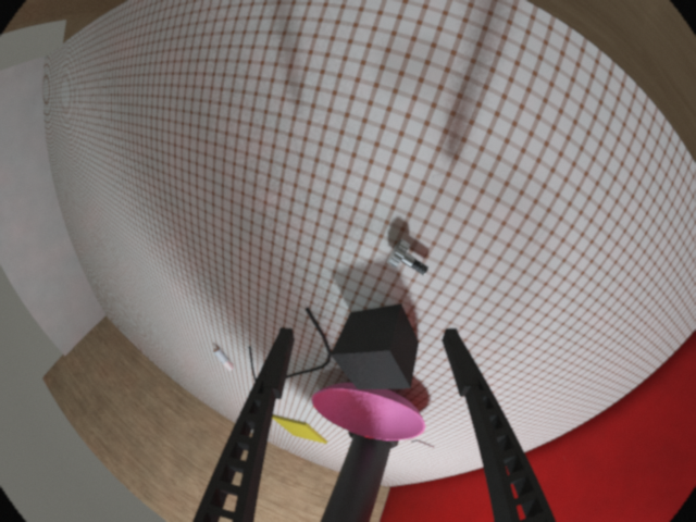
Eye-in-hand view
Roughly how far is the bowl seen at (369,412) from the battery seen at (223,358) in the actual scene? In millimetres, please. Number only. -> 258
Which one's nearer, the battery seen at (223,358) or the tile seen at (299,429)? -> battery
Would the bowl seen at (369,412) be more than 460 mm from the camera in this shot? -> Nope.
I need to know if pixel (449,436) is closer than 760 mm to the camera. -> Yep.
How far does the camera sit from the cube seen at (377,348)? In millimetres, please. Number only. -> 176
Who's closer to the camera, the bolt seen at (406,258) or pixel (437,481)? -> bolt seen at (406,258)
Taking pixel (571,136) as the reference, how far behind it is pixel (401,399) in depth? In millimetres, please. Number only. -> 150
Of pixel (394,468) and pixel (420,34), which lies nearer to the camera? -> pixel (420,34)
